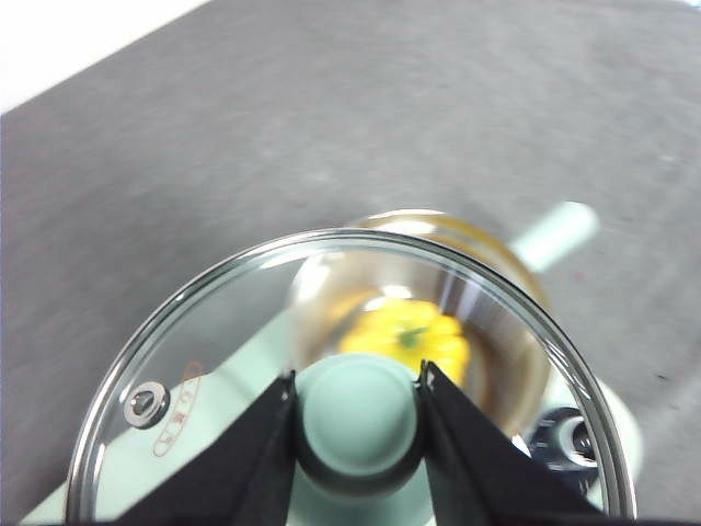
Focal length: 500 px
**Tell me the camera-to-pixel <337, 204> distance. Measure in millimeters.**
486

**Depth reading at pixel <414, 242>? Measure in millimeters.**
174

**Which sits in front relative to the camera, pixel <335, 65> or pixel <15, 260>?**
pixel <15, 260>

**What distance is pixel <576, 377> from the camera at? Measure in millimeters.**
156

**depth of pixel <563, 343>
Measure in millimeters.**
159

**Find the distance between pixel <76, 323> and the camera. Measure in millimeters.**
413

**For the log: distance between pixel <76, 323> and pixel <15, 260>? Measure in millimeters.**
86

